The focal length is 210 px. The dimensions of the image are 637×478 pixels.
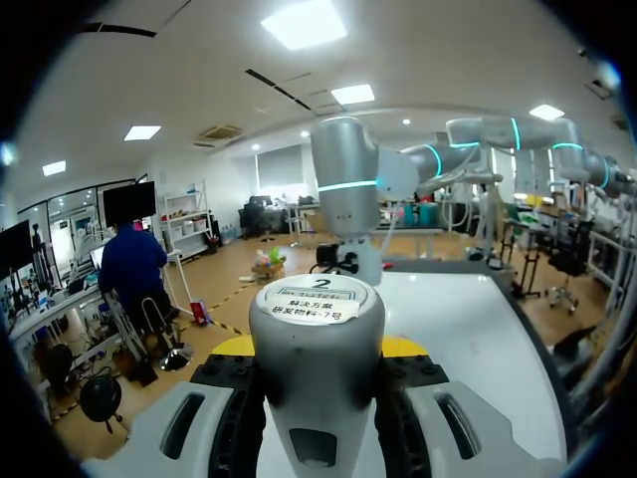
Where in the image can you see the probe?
(321, 338)

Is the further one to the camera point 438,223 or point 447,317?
point 438,223

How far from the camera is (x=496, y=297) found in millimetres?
450

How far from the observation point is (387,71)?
193.4 centimetres

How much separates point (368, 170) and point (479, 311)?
0.452 m

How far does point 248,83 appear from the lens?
6.389ft

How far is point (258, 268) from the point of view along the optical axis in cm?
270.1

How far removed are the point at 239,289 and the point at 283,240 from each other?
98.07 inches

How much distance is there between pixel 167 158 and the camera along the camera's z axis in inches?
138.56

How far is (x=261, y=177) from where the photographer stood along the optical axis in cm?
550.9

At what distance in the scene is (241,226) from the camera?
18.180 feet

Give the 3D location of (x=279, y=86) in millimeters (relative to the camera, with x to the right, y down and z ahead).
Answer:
(-603, -2167, 2194)

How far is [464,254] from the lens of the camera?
2.105 metres

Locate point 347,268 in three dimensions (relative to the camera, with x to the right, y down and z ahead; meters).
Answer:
(0.038, 0.035, 0.331)

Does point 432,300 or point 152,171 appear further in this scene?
point 152,171

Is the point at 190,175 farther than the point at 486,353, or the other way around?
the point at 190,175

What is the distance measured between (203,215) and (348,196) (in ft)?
16.958

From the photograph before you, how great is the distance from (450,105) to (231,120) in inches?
159.53
